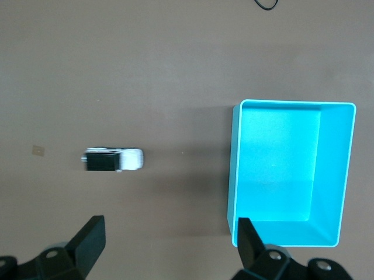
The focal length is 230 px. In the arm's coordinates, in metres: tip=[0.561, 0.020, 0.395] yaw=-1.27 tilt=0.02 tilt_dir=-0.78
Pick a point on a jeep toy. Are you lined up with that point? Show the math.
Jeep toy: at (113, 159)
Where the gripper would land: (179, 148)
Gap right in the picture: about -0.133 m
Gap up in the picture: about -0.007 m
Picture right, in the arm's axes = (cos(yaw), sin(yaw)) = (cos(-1.27), sin(-1.27)) = (0.296, -0.955)
Picture up, in the arm's axes = (-sin(yaw), cos(yaw)) = (0.955, 0.296)
Move = gap right * picture right + gap up * picture up = -0.133 * (0.296, -0.955) + (-0.007) * (0.955, 0.296) = (-0.046, 0.125) m
Target = tip + move = (0.561, 0.020) + (-0.046, 0.125) = (0.515, 0.145) m
Length of the move = sqrt((-0.046)^2 + 0.125^2) = 0.133 m
Lined up (within 0.02 m)? 0.133 >= 0.02, so no
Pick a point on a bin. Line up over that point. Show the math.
Bin: at (234, 169)
Where the gripper would land: (179, 148)
Gap right in the picture: about 0.121 m
Gap up in the picture: about -0.040 m
Picture right, in the arm's axes = (cos(yaw), sin(yaw)) = (cos(-1.27), sin(-1.27)) = (0.296, -0.955)
Picture up, in the arm's axes = (-sin(yaw), cos(yaw)) = (0.955, 0.296)
Move = gap right * picture right + gap up * picture up = 0.121 * (0.296, -0.955) + (-0.040) * (0.955, 0.296) = (-0.002, -0.127) m
Target = tip + move = (0.561, 0.020) + (-0.002, -0.127) = (0.559, -0.107) m
Length of the move = sqrt((-0.002)^2 + (-0.127)^2) = 0.127 m
Lined up before the move (within 0.02 m)? 0.127 >= 0.02, so no
